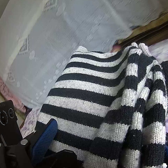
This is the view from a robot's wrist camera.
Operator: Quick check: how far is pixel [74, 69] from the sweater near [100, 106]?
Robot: around 7.6 cm
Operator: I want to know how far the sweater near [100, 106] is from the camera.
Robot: around 11.7 cm
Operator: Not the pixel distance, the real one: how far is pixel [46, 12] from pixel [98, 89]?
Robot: around 74.7 cm
